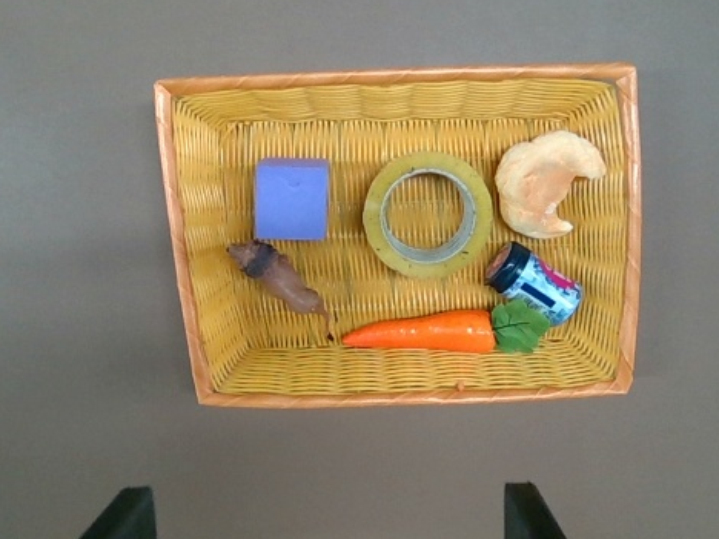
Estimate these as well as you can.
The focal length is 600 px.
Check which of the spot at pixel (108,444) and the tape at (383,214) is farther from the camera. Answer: The spot at pixel (108,444)
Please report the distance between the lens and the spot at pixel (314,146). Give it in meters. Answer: Roughly 0.544 meters
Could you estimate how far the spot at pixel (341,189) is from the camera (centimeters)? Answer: Roughly 55.0 centimeters
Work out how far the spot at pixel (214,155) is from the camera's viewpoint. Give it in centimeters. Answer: Roughly 53.7 centimeters
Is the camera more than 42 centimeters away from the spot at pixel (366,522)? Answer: Yes
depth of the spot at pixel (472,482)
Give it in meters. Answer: Roughly 0.603 meters
